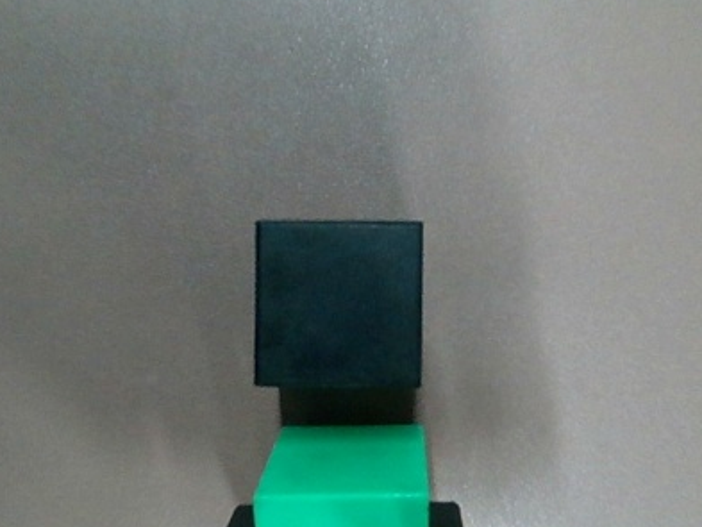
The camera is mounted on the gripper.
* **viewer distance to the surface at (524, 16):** 176 mm
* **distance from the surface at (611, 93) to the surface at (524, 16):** 30 mm
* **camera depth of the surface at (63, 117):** 180 mm
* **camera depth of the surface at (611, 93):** 175 mm
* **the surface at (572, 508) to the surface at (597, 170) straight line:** 87 mm
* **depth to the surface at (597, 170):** 174 mm
